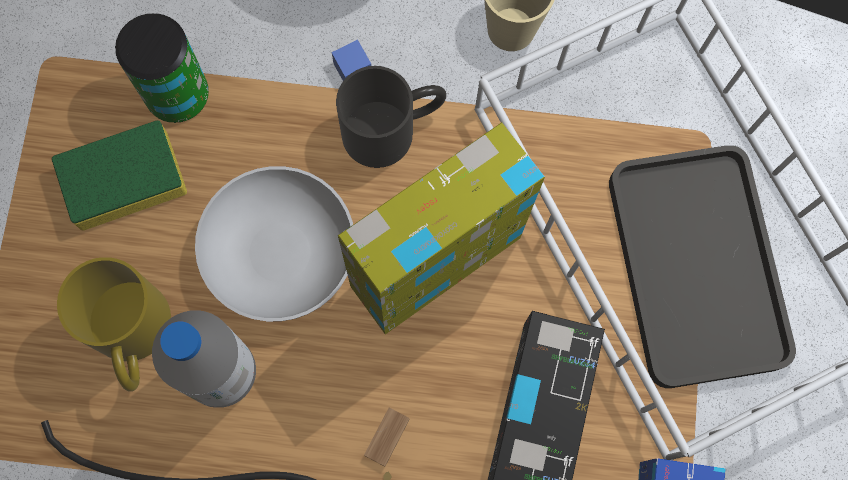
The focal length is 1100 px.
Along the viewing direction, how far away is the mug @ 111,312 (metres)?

1.070 m.

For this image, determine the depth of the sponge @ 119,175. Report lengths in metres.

It's about 1.073 m away.

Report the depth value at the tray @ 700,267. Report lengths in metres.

1.090 m from the camera.

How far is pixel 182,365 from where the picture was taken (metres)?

About 0.896 m.

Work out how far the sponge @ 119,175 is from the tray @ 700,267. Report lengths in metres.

I get 0.577 m.

